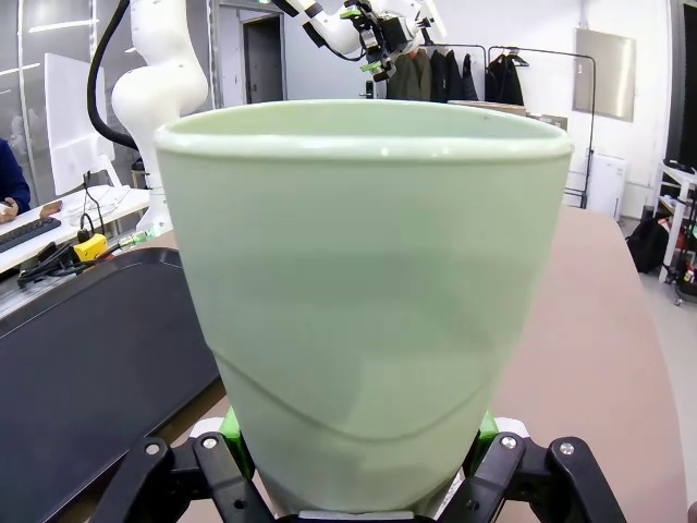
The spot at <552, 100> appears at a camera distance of 3016 millimetres.
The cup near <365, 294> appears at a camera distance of 55 millimetres.
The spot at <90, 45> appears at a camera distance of 2064 millimetres.
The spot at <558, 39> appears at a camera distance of 2727 millimetres.
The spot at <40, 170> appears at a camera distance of 2093 millimetres.
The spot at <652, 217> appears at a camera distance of 2133 millimetres.
